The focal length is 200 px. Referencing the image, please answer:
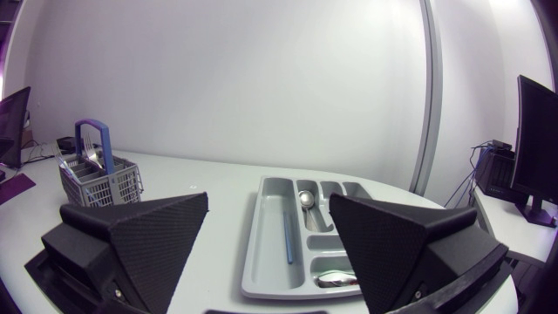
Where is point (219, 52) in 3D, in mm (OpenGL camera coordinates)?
(-210, 382, -722)

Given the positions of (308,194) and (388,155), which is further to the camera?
(388,155)

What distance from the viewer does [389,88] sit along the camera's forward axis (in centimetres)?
73.6

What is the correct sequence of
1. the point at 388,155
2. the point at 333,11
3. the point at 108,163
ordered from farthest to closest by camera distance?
the point at 388,155, the point at 333,11, the point at 108,163

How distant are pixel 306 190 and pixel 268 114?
370 millimetres

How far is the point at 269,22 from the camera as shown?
2.263 feet

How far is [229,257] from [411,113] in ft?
3.045

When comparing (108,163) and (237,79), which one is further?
(237,79)

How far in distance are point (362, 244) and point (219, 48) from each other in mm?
824

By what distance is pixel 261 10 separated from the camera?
0.677 meters

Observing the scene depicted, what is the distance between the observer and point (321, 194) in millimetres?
468

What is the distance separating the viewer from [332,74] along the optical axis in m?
0.735

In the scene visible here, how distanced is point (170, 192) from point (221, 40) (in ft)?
1.991

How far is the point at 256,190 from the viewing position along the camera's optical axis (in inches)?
22.65

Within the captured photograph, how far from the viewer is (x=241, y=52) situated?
0.722 m

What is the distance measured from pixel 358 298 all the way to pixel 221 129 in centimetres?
73.6

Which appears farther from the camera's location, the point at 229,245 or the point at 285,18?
the point at 285,18

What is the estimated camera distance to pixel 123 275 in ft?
0.109

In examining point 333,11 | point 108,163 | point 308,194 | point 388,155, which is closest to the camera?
point 108,163

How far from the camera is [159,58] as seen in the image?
2.381ft

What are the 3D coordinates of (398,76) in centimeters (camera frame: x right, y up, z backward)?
(57.8, 32.0, -72.1)

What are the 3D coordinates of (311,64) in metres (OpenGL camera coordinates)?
(0.161, 0.329, -0.727)

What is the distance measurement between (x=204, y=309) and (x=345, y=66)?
2.822 feet
